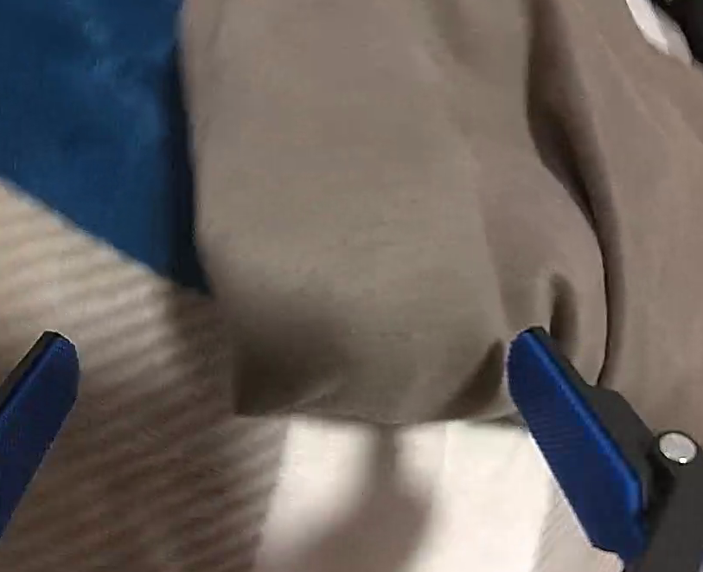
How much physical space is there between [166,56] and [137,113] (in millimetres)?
27

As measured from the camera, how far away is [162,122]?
163 mm

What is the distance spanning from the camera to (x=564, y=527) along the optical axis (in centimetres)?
24.0

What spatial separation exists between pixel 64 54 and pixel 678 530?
0.663 feet

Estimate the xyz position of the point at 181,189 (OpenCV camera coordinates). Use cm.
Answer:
(-5.5, -3.1, 16.4)

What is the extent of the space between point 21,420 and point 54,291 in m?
0.07

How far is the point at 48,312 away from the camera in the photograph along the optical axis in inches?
5.28

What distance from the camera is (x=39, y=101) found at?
14.0 cm

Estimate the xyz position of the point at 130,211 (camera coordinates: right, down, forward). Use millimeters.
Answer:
(-69, -22, 153)

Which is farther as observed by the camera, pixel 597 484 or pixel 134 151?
pixel 134 151

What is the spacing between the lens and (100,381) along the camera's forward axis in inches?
5.50

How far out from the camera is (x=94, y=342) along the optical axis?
0.14 metres

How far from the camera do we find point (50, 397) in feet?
0.31

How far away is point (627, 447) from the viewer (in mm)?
78

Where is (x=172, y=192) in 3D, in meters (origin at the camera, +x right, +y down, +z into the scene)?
(-0.058, -0.029, 0.162)

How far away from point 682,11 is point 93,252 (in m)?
0.79

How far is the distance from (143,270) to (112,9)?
99mm

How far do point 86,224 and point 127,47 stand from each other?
68mm

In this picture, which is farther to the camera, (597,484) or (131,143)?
(131,143)

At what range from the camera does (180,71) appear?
0.17m
